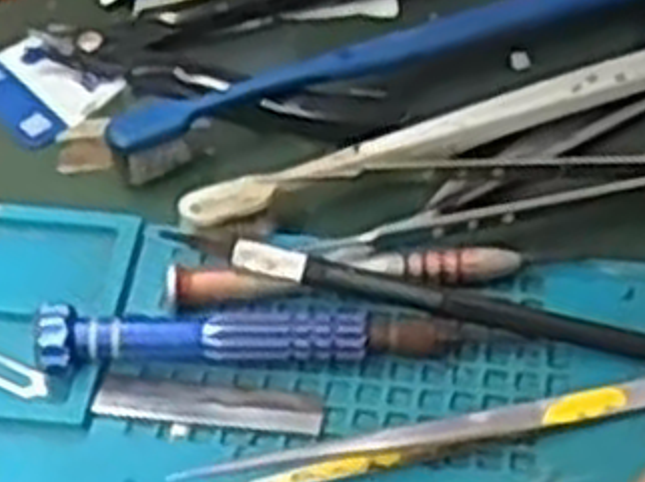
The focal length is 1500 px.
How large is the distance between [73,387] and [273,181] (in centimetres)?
8.1

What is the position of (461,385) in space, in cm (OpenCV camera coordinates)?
(3.6, 3.7, 38.5)

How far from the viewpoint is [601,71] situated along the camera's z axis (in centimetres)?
43.9

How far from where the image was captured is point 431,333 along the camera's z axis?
1.266 feet

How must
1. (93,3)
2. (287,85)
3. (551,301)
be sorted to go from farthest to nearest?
(93,3) → (287,85) → (551,301)

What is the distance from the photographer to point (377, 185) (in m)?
0.423

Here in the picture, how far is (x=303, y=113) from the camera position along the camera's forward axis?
44.4 centimetres

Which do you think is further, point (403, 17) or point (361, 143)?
point (403, 17)

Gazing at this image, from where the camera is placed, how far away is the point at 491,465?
1.204 ft

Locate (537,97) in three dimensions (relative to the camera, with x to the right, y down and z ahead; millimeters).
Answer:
(63, -42, 436)

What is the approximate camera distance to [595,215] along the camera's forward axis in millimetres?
414

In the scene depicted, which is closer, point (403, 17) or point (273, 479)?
point (273, 479)

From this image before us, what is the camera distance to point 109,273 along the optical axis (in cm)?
40.5

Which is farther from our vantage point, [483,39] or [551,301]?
[483,39]

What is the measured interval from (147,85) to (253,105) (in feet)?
0.116

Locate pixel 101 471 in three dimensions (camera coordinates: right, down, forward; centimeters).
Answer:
(-5.4, 5.6, 36.9)

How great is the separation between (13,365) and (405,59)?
15.0cm

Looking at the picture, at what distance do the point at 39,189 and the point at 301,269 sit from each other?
0.089 metres

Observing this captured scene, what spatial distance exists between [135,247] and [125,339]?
0.038 m

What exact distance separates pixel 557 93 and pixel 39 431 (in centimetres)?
17.7

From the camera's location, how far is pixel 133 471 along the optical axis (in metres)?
0.369

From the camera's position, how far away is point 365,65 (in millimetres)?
448

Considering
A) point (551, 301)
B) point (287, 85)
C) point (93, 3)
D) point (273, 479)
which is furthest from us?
point (93, 3)
